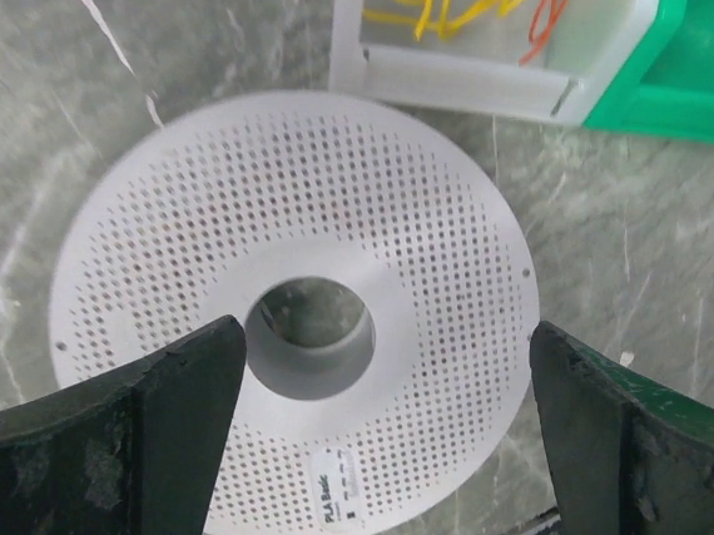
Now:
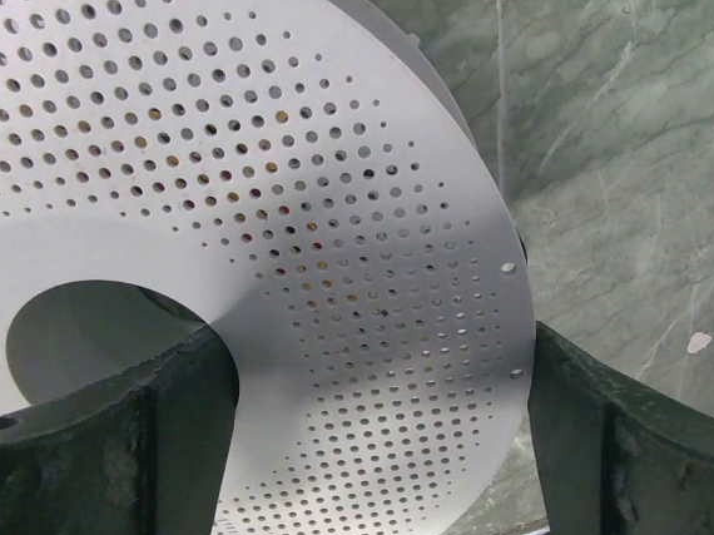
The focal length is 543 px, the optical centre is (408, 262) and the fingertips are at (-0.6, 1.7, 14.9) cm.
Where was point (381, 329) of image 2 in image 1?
[459, 310]
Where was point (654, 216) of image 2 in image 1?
[588, 272]
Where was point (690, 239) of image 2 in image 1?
[611, 287]
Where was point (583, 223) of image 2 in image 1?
[548, 278]
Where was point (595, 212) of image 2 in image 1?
[554, 270]
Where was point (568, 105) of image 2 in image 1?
[534, 206]
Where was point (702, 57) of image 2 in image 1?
[603, 180]
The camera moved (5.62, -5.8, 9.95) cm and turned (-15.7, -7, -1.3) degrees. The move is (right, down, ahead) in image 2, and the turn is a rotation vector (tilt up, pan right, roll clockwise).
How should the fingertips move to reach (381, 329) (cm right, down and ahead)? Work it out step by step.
In image 1: (459, 310)
Lens distortion: small
Corrected for the turn = (459, 310) rotated by (15.7, 7, 1.3) degrees = (529, 161)
Disparity in y = 161 - 329 = -168 px
Pixels from centre = 161 - 262 = -101 px
Depth = (focal length * move down - pixels from centre * move ahead) / disparity = (543 * (-5.8) - (-101) * 9.95) / (-168) = (-3149.4 - (-1004.95)) / (-168) = -2144.45 / (-168) = 12.8 cm
Right of the camera = (x - centre x) * depth / focal length = (381 - 408) * 12.8 / 543 = -0.6 cm
Down from the camera = (y - centre y) * depth / focal length = (329 - 262) * 12.8 / 543 = 1.6 cm
Offset = (right, down, depth) - fingertips = (-0.6, 1.6, 12.8) - (-0.6, 1.7, 14.9) = (0.0, -0.1, -2.1) cm
Would the fingertips close on that exact spot? maybe
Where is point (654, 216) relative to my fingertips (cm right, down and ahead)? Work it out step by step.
In image 1: (588, 272)
Lens distortion: small
Corrected for the turn = (588, 272) rotated by (15.7, 7, 1.3) degrees = (675, 122)
Disparity in y = 122 - 216 = -94 px
Pixels from centre = 122 - 262 = -140 px
Depth = (focal length * move down - pixels from centre * move ahead) / disparity = (543 * (-5.8) - (-140) * 9.95) / (-94) = (-3149.4 - (-1393)) / (-94) = -1756.4 / (-94) = 18.7 cm
Right of the camera = (x - centre x) * depth / focal length = (654 - 408) * 18.7 / 543 = 8.5 cm
Down from the camera = (y - centre y) * depth / focal length = (216 - 262) * 18.7 / 543 = -1.6 cm
Offset = (right, down, depth) - fingertips = (8.5, -1.6, 18.7) - (-0.6, 1.7, 14.9) = (9.1, -3.3, 3.8) cm
Would the fingertips close on that exact spot? no
